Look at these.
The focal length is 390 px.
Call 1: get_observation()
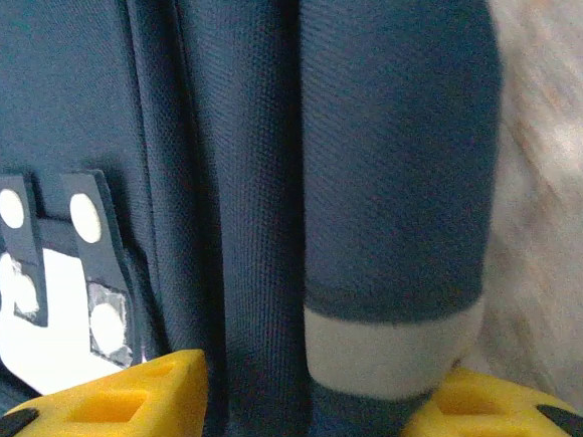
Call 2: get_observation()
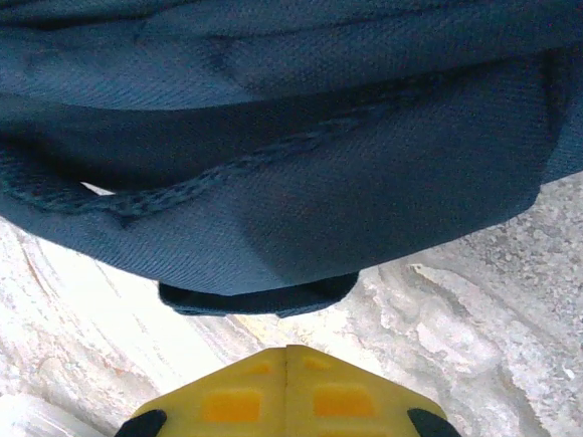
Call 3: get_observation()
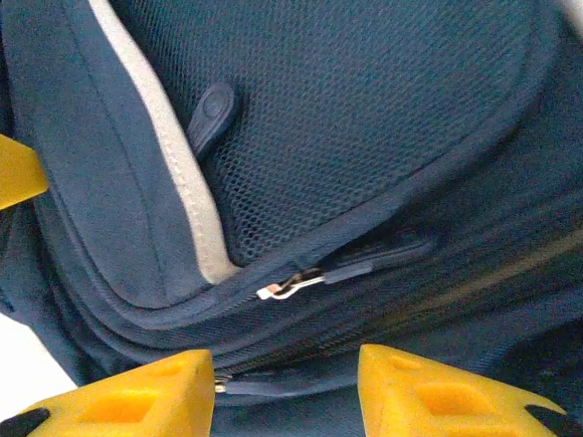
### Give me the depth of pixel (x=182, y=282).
11.3 cm

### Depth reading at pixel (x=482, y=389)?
7.0 cm

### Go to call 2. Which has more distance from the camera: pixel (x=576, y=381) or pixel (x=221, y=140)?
pixel (x=576, y=381)

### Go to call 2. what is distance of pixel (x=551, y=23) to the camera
6.7 cm

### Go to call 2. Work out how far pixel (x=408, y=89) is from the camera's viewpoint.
7.4 cm

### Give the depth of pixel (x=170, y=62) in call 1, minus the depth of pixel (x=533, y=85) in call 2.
3.1 cm

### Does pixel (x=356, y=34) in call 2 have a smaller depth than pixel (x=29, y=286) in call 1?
yes

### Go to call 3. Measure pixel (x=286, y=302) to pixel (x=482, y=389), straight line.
5.5 cm

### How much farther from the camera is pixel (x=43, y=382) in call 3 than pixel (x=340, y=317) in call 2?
8.9 cm

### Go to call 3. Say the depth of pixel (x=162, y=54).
12.3 cm

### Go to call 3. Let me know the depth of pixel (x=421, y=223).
9.7 cm

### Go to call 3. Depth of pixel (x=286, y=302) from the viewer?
11.1 cm

